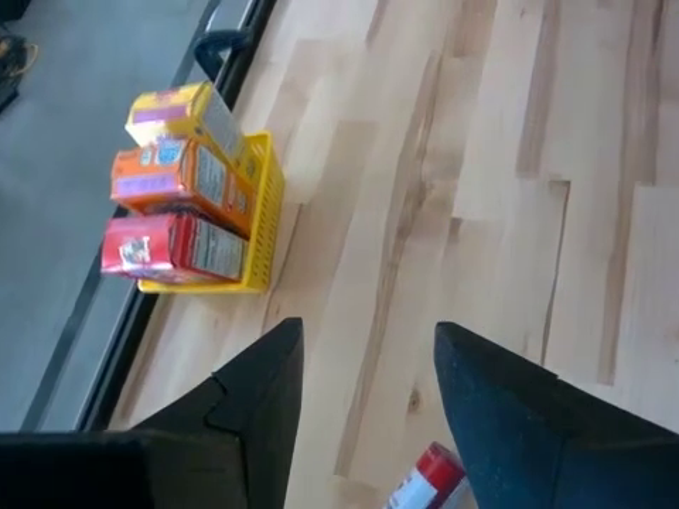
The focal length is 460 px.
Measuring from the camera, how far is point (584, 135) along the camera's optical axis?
379 mm

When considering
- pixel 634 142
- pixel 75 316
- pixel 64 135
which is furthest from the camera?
pixel 64 135

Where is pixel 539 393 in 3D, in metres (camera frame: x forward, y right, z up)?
(0.070, 0.030, -0.021)

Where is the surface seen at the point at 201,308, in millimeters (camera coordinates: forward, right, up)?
(439, -134, -53)

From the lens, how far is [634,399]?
30.2 centimetres

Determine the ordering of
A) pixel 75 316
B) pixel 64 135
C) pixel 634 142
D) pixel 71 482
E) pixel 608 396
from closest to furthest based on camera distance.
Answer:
pixel 71 482
pixel 608 396
pixel 634 142
pixel 75 316
pixel 64 135

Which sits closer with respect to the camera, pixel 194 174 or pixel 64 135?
pixel 194 174

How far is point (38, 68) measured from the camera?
7.788ft

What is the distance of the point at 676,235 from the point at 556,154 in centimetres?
10.6

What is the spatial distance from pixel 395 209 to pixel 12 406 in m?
1.81

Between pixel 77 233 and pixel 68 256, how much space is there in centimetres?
9.9

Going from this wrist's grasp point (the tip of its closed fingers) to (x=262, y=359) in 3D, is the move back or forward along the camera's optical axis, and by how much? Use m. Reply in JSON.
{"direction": "back", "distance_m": 0.027}

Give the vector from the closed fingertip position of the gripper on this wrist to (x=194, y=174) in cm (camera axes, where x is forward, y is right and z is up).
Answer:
(21.5, -11.1, 7.7)

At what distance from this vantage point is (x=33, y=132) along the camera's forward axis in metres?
2.19

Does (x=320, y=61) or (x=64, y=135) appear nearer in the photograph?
(x=320, y=61)

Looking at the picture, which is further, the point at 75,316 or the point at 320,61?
the point at 75,316

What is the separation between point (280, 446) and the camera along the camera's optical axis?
8.2cm

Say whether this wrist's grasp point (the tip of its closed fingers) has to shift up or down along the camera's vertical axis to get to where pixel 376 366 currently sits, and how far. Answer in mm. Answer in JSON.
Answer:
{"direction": "down", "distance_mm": 69}

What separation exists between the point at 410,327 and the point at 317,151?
8.03 inches

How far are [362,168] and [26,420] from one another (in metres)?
1.72

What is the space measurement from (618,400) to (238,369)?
0.31m

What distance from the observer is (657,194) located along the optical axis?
344mm

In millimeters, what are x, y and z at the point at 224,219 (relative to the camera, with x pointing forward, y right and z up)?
(366, -93, 28)

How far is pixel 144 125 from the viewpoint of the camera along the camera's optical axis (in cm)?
36.2

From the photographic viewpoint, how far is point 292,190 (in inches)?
17.95

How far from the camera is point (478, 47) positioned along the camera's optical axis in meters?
0.45

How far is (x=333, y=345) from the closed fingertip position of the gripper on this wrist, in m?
0.28
